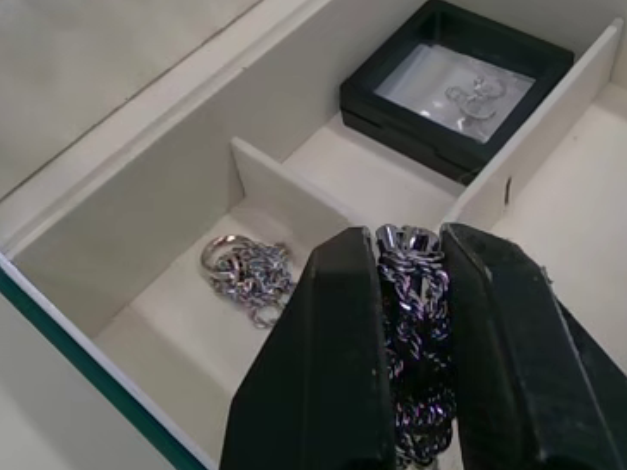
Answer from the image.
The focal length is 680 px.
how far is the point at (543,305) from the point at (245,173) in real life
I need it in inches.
7.3

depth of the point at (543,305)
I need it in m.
0.074

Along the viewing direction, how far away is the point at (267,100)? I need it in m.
0.249

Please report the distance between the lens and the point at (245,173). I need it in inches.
9.9

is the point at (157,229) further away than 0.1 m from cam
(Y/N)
Y

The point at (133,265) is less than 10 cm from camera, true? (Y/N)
N

